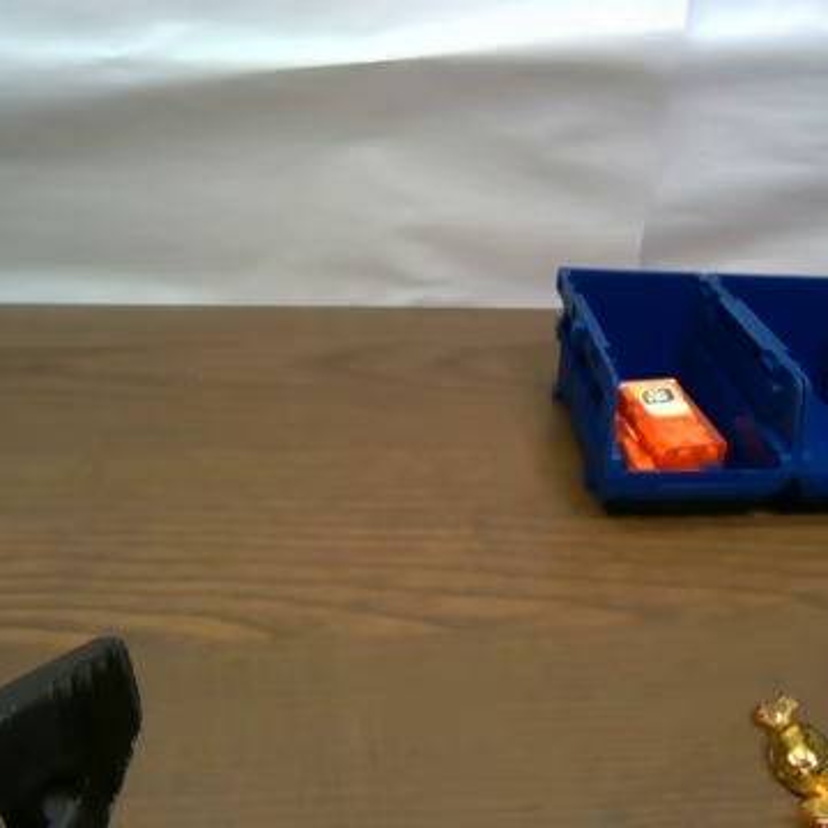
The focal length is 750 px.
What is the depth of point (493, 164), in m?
0.563
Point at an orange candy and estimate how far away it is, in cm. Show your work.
Location: (672, 433)
Endpoints: (630, 381), (700, 467)
Size in the image = √((700 − 630)² + (467 − 381)²) = 111 px
Physical size ≈ 6.2 cm
Distance from the camera = focal length × physical size / size in the image = 750 × 6.2 / 111 = 41.9 cm
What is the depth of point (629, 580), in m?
0.359
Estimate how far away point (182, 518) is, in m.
0.379
